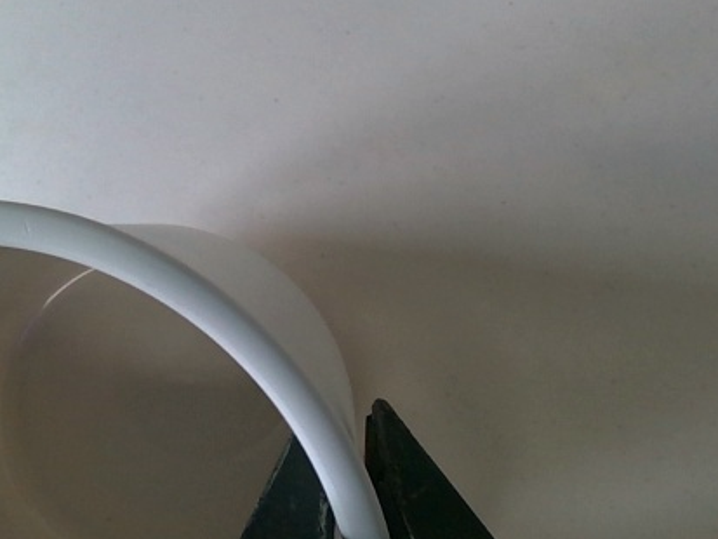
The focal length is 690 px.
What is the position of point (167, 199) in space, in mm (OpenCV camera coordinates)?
(-48, -18, 171)

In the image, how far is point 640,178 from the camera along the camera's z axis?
153 millimetres

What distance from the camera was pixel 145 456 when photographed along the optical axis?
15.7cm

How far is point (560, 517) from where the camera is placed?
15.4 cm

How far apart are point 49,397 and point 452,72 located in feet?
0.391

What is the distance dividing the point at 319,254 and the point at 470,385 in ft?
0.149

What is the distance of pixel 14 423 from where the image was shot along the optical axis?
0.149m

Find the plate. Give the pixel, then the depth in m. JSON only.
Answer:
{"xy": [432, 53], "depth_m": 0.161}

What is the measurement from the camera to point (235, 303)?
70 millimetres

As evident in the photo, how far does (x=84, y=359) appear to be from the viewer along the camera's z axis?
0.157 metres

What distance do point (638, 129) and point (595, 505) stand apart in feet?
0.266

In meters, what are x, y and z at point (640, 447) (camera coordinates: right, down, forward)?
(0.059, 0.038, 0.152)

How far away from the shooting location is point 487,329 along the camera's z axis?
157 mm

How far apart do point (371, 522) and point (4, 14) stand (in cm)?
17.4

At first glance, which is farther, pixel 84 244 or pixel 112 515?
pixel 112 515

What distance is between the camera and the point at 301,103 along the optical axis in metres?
0.165

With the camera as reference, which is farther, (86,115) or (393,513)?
(86,115)

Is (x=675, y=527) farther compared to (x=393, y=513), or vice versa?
(x=675, y=527)
